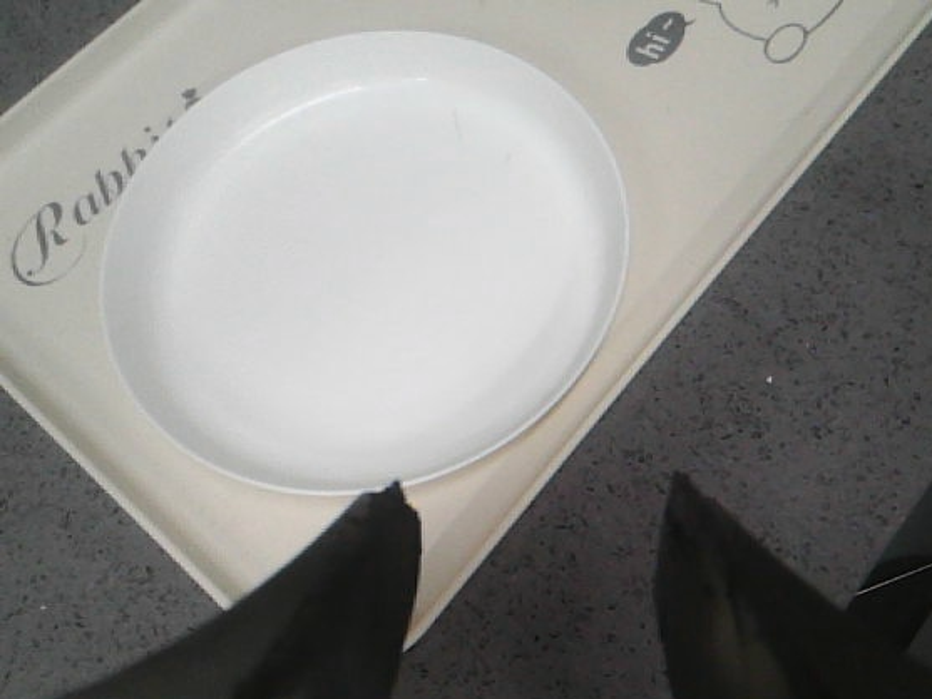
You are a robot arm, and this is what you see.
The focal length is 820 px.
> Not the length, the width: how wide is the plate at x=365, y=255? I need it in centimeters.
18.4 centimeters
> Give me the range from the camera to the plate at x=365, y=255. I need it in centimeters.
30.4 centimeters
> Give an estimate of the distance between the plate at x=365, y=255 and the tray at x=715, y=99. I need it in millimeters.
148 millimeters
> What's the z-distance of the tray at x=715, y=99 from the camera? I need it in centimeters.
32.0 centimeters
